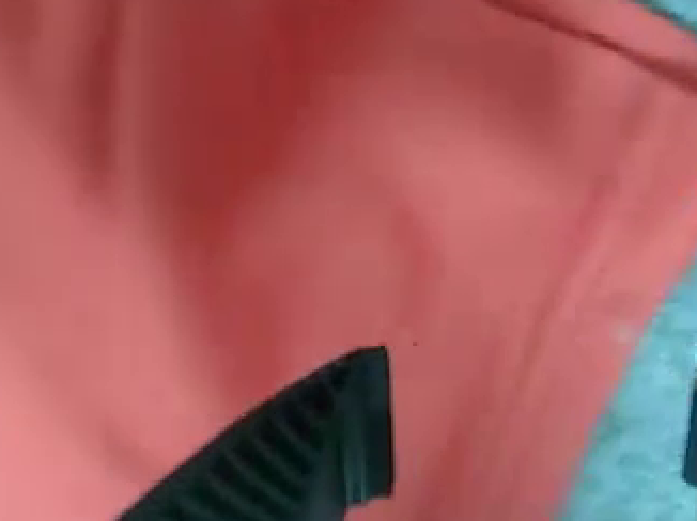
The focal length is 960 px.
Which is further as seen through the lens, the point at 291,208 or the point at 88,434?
the point at 88,434

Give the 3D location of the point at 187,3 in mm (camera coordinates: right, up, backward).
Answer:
(-26, 41, -157)

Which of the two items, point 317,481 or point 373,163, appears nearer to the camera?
point 317,481

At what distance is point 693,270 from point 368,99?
66mm

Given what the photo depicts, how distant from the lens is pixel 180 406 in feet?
0.61

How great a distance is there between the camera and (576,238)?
0.558ft

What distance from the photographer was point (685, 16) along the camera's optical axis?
152mm

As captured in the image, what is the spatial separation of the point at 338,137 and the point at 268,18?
2.3 cm

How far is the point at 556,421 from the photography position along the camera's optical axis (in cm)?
18.6

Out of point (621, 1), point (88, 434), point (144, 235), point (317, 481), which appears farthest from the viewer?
point (88, 434)

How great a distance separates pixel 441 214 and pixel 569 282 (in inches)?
1.08

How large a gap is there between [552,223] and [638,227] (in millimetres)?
15

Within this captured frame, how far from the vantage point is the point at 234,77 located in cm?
16.1

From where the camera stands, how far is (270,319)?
179 mm

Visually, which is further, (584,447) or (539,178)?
(584,447)

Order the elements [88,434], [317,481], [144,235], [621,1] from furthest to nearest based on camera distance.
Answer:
[88,434] → [144,235] → [621,1] → [317,481]

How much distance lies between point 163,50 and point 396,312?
0.203 ft

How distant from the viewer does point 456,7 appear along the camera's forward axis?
15.4 cm

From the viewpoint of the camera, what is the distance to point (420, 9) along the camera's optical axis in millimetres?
155

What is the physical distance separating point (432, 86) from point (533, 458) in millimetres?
78

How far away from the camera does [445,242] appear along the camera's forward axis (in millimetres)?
172

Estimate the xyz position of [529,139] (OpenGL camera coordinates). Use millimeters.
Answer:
(31, 21, -163)

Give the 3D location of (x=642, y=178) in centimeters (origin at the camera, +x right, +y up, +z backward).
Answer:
(5.1, 1.4, -16.4)
